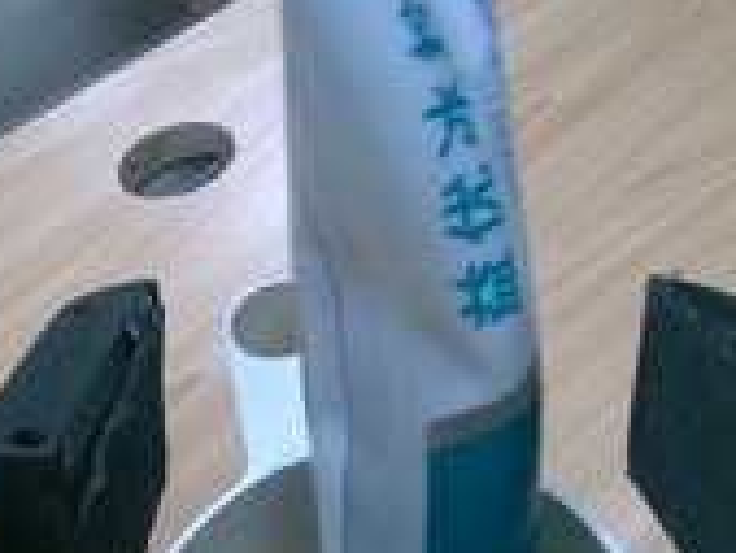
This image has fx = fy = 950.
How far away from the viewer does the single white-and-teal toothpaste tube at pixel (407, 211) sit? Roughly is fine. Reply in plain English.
The camera is 104 mm from the single white-and-teal toothpaste tube at pixel (407, 211).
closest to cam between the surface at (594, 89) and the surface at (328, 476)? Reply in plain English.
That's the surface at (328, 476).
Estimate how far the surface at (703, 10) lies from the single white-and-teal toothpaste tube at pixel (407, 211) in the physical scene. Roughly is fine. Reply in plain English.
My estimate is 342 mm.
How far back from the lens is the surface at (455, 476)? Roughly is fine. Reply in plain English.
Roughly 117 mm from the viewpoint.
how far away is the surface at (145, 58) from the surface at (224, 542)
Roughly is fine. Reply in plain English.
It's about 347 mm.
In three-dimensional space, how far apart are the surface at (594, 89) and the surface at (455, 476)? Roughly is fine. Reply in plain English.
Approximately 285 mm.
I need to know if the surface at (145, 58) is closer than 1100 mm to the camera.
yes
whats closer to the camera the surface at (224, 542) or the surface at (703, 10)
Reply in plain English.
It's the surface at (224, 542).
